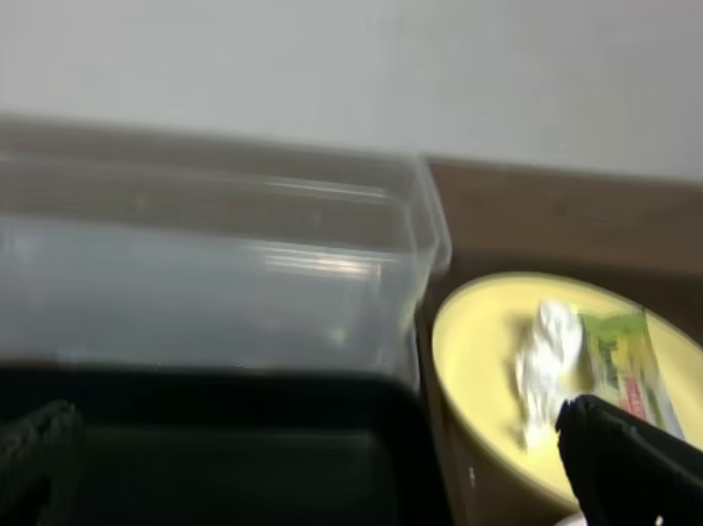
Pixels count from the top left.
<question>How far ahead of the fingertips is the round yellow plate at x=477, y=325, measured along the gripper's pointing direction? Answer in millimeters. A rough figure will do. Reply in plain English.</question>
<answer>I'd say 215 mm.</answer>
<question>How far ahead of the fingertips is the black tray at x=219, y=448, measured along the gripper's pointing direction? Answer in millimeters. A rough figure will do. Reply in plain English.</question>
<answer>I'd say 118 mm.</answer>
<question>how far is the black tray at x=219, y=448 off the gripper centerline, left or right? Answer in millimeters. A rough figure will do. Reply in plain English.</question>
<answer>51 mm to the left.</answer>
